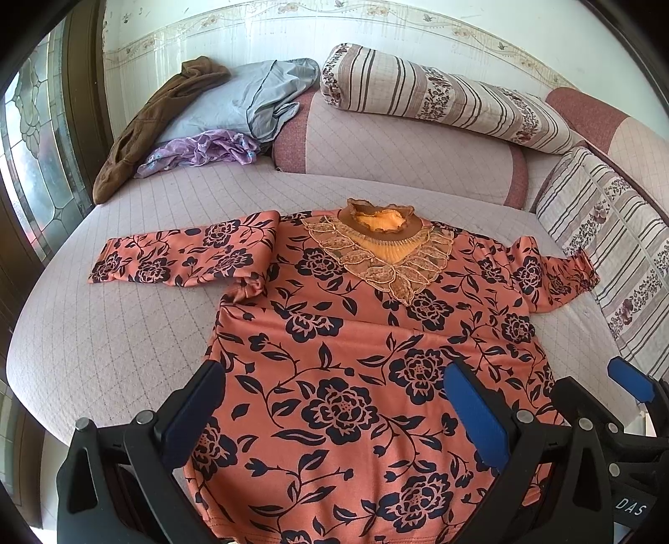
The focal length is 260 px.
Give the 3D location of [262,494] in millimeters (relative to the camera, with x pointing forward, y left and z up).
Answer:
(173, 66, -191)

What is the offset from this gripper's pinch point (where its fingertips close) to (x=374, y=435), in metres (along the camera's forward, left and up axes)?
(0.093, -0.041, -0.113)

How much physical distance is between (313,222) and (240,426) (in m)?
0.358

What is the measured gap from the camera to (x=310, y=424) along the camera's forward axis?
22.7 cm

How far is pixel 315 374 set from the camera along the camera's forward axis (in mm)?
265

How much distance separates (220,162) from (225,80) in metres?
0.290

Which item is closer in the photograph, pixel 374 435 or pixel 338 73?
pixel 374 435

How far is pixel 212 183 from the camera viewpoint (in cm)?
55.6

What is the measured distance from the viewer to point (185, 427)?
6.8cm

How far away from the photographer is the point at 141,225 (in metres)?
0.435

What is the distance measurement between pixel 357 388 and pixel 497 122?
77.6 centimetres

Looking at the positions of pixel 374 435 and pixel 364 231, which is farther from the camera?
pixel 364 231

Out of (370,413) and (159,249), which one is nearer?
(370,413)

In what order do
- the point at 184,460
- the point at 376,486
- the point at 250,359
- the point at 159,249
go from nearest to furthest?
1. the point at 184,460
2. the point at 376,486
3. the point at 250,359
4. the point at 159,249

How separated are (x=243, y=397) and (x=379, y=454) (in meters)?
0.149

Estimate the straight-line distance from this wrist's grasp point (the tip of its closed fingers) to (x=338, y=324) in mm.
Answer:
166

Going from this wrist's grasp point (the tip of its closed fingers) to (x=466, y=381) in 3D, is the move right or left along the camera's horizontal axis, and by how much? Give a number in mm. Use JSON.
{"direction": "right", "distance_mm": 53}

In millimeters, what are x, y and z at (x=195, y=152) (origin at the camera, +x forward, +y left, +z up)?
(548, 368, 357)

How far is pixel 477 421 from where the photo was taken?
2.94 inches

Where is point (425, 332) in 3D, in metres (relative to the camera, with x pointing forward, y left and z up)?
(0.300, -0.112, -0.057)

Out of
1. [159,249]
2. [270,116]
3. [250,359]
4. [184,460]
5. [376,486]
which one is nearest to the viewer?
[184,460]

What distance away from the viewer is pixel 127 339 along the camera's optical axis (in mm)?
264

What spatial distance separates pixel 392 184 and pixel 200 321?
602mm

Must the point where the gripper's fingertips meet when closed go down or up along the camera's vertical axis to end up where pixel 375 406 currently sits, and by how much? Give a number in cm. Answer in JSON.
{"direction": "down", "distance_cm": 8.9}

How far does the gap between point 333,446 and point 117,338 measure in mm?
319

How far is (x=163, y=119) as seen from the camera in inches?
19.58

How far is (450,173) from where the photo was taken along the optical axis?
0.651 meters
